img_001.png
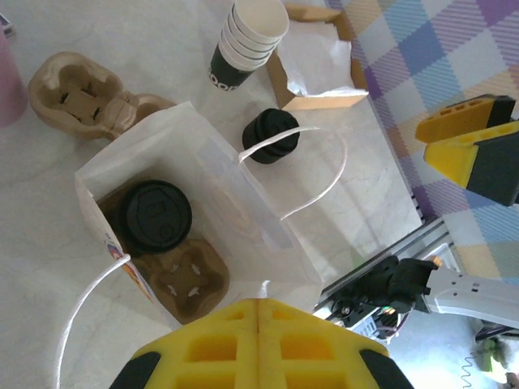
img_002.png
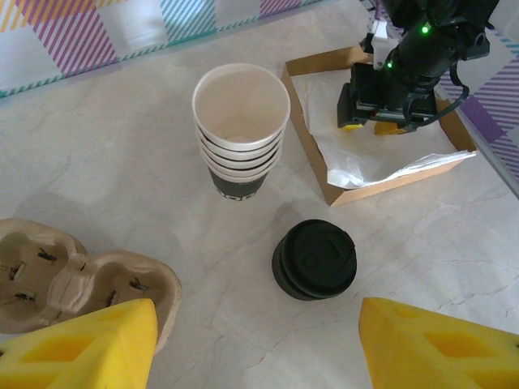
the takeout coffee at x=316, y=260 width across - 9.8 centimeters.
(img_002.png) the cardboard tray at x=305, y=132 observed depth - 45.2 centimeters.
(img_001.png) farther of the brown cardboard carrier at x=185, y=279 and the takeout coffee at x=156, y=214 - The brown cardboard carrier.
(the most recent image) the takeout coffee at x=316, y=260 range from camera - 34.5 centimeters.
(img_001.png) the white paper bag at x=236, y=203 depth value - 34.3 centimeters.
